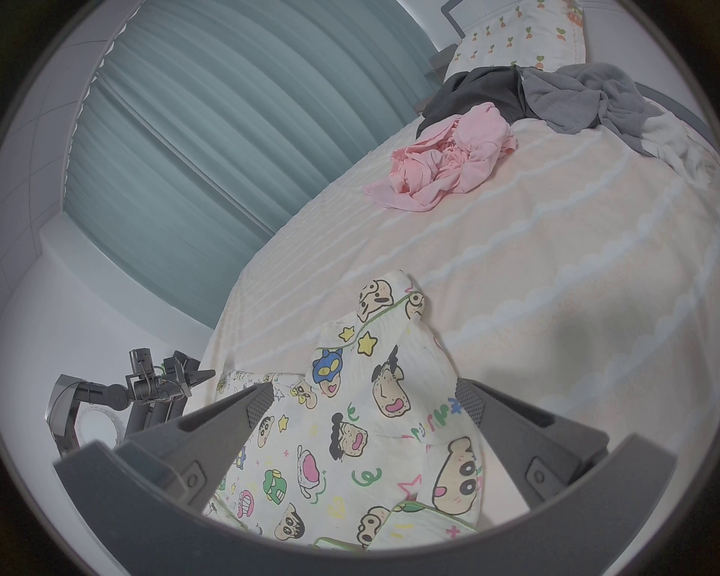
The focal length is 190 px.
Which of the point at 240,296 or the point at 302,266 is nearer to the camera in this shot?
the point at 302,266

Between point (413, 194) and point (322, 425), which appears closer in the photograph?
point (322, 425)

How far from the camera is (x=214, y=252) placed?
1.398m

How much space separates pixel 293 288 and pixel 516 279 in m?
0.424

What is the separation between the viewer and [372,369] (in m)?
0.175

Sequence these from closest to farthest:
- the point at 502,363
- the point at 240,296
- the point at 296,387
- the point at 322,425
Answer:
the point at 502,363 → the point at 322,425 → the point at 296,387 → the point at 240,296

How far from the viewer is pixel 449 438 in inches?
3.71

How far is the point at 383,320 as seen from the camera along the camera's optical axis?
0.191 meters

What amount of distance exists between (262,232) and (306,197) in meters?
0.446

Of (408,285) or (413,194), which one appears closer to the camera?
(408,285)

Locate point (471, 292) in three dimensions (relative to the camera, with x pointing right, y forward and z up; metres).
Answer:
(0.102, 0.163, -0.004)

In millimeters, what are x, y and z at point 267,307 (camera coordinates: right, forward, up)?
(-252, 500, -54)

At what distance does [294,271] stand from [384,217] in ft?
0.943

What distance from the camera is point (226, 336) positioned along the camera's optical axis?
64.2 centimetres

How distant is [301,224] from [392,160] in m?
0.599

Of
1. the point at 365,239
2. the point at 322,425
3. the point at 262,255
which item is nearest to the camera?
the point at 322,425

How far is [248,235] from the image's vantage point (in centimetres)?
135.5

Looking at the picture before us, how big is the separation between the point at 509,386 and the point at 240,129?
1542 millimetres

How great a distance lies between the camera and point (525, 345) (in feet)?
0.360

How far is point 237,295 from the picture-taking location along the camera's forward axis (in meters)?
0.937

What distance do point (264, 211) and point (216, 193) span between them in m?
0.387

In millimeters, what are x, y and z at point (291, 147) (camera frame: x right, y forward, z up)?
(-423, 1005, 874)

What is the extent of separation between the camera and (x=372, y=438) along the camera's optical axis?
4.93 inches
